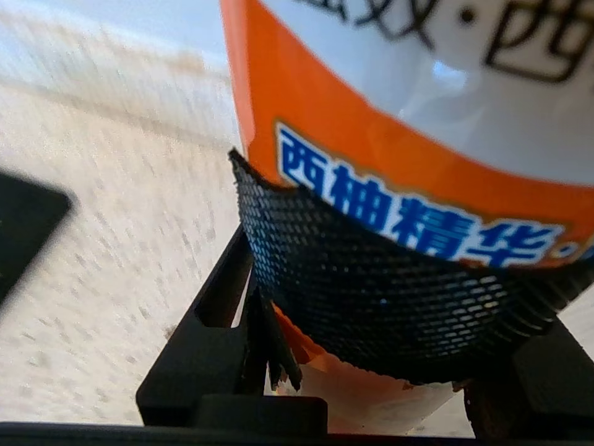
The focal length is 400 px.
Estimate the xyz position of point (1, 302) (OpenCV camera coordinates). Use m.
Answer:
(-0.119, 0.032, 0.167)

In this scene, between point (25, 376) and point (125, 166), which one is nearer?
point (25, 376)

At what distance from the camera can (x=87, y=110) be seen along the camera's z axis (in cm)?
22.3

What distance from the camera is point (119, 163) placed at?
0.207 metres

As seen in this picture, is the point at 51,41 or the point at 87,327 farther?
the point at 51,41

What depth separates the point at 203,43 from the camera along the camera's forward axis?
20.8 centimetres

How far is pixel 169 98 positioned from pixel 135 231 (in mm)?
85

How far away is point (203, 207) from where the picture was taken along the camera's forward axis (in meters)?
0.196

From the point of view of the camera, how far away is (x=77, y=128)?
0.710 ft

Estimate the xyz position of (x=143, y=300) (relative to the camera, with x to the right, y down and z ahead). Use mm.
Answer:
(-64, 33, 172)

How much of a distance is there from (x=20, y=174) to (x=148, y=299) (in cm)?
9.4

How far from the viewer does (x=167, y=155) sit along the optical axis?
8.29 inches

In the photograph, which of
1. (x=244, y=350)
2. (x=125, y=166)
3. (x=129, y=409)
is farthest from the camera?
(x=125, y=166)

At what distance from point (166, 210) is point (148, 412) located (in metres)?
0.134

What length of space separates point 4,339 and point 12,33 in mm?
169

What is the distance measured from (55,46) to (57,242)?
11.6 cm

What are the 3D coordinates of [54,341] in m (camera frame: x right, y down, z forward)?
(-0.095, 0.046, 0.161)

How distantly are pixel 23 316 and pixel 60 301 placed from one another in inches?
0.54

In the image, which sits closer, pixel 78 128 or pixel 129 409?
pixel 129 409

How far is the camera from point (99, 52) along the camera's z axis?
22.5 cm

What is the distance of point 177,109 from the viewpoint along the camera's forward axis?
230 mm

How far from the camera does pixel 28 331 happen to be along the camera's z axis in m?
0.163

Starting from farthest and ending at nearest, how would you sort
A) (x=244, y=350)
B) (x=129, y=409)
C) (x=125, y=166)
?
(x=125, y=166) > (x=129, y=409) > (x=244, y=350)
